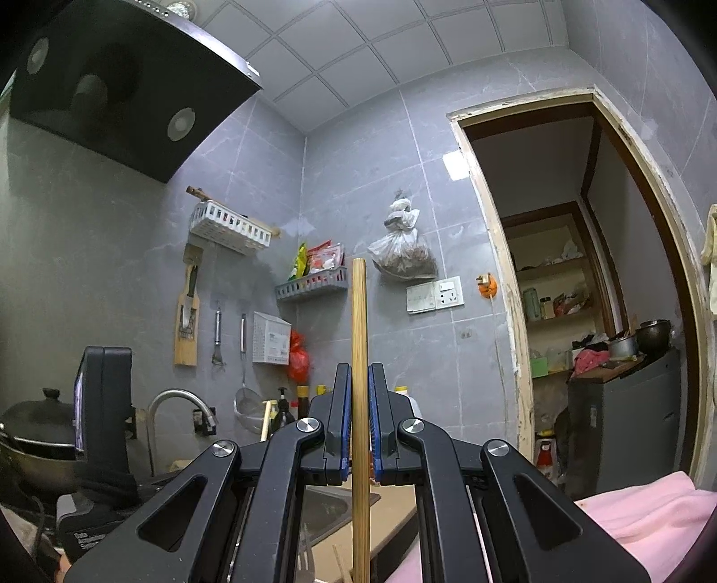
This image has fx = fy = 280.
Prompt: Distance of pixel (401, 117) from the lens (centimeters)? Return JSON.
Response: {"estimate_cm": 102.2}

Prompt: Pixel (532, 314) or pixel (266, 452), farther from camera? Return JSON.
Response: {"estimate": "pixel (532, 314)"}

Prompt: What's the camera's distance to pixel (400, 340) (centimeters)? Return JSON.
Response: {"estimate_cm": 81.6}

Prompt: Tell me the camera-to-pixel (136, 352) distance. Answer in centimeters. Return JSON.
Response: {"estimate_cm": 50.9}

